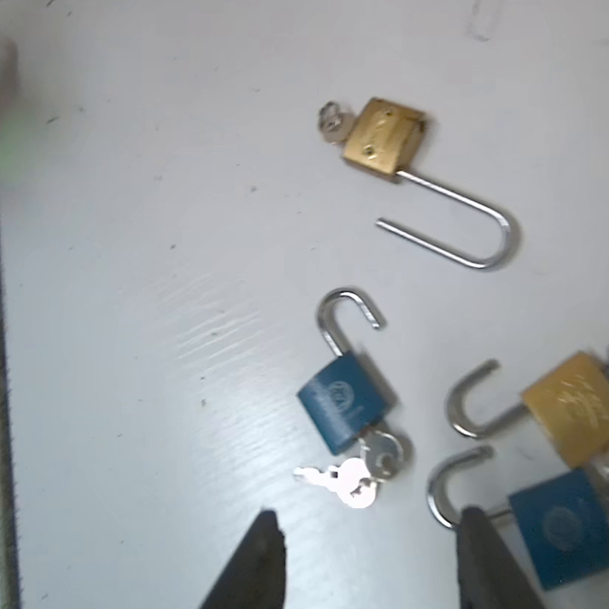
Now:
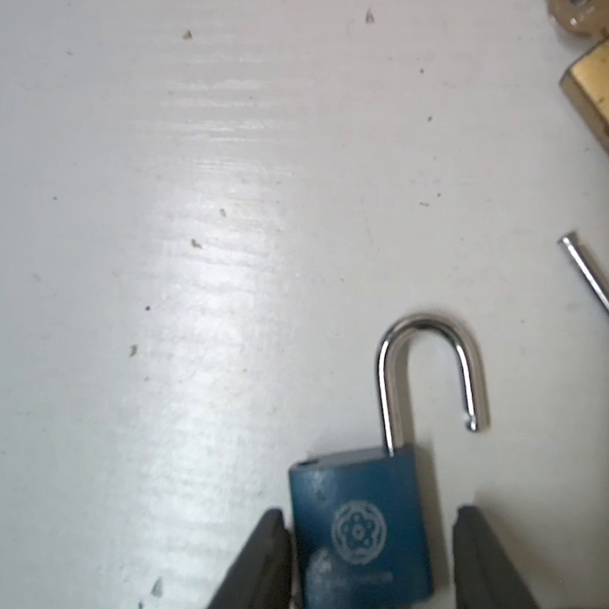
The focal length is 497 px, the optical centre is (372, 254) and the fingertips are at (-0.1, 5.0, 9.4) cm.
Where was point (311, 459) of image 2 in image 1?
[305, 385]
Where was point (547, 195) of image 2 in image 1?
[363, 210]
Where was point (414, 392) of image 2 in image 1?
[344, 329]
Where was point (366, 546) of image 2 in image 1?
[344, 401]
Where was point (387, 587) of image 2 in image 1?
[362, 412]
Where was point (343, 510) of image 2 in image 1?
[327, 391]
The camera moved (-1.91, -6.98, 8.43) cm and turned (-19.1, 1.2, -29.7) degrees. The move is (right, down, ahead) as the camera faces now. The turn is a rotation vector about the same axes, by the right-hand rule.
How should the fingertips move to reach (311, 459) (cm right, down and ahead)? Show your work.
Match in image 1: (305, 385)
Lens distortion: small
With the camera's turn undone = (305, 385) rotated by (19.1, -1.2, 29.7) degrees = (283, 172)
Disparity in y = 172 - 459 = -287 px
Pixels from centre = 172 - 254 = -82 px
Depth = (focal length · move down - pixels from centre · move ahead) / disparity = (497 · (-6.98) - (-82) · 8.43) / (-287) = (-3469.06 - (-691.26)) / (-287) = -2777.8 / (-287) = 9.7 cm
Right of the camera ≈ -1.2 cm
Down from the camera ≈ 3.8 cm
From the fingertips = (right, down, depth) - fingertips = (-1.2, 3.8, 9.7) - (-0.1, 5.0, 9.4) = (-1.1, -1.2, 0.3) cm
If I closed now, would that point be between the fingertips? maybe
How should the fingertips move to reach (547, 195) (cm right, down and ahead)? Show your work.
Match in image 1: (363, 210)
Lens distortion: small
With the camera's turn undone = (363, 210) rotated by (19.1, -1.2, 29.7) degrees = (422, 38)
Disparity in y = 38 - 195 = -157 px
Pixels from centre = 38 - 254 = -216 px
Depth = (focal length · move down - pixels from centre · move ahead) / disparity = (497 · (-6.98) - (-216) · 8.43) / (-157) = (-3469.06 - (-1820.88)) / (-157) = -1648.18 / (-157) = 10.5 cm
Right of the camera = (x - centre x) · depth / focal length = (547 - 372) · 10.5 / 497 = 3.7 cm
Down from the camera = (y - centre y) · depth / focal length = (195 - 254) · 10.5 / 497 = -1.2 cm
From the fingertips = (right, down, depth) - fingertips = (3.7, -1.2, 10.5) - (-0.1, 5.0, 9.4) = (3.8, -6.2, 1.1) cm
If I closed now, would that point be between the fingertips? no
